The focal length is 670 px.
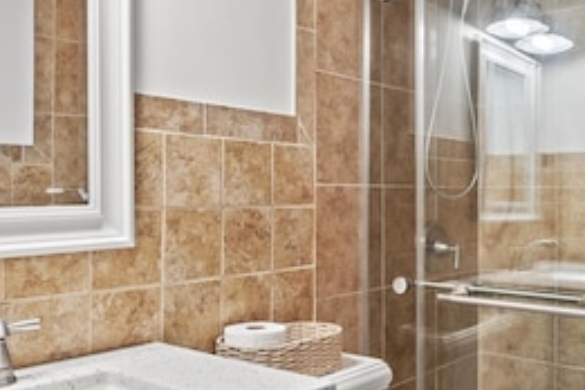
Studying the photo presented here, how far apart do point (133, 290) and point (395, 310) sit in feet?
2.98

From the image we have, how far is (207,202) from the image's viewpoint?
1.69 metres

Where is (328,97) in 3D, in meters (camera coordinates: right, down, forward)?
(0.12, -0.29, 2.02)

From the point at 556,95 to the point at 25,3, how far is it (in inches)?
49.6

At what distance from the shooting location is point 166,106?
161 centimetres

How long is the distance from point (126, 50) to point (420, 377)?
1.32m

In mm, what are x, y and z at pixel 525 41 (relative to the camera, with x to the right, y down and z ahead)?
(644, -419, 1780)

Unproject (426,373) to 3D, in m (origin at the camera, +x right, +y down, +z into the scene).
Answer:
(0.43, 0.57, 2.08)

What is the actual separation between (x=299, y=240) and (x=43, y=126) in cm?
77

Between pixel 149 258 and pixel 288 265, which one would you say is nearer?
pixel 149 258

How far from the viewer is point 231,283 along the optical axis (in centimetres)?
174

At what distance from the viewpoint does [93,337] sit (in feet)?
4.82

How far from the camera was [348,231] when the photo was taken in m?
2.08

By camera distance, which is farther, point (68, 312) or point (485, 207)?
point (485, 207)

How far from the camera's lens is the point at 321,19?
2016 millimetres

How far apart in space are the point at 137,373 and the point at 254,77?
0.85 m

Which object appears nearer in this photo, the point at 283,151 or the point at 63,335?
the point at 63,335

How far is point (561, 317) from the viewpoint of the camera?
172 centimetres

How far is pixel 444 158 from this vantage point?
1990 millimetres

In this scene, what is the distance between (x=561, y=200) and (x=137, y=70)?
1099 mm

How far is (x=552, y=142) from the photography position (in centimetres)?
171
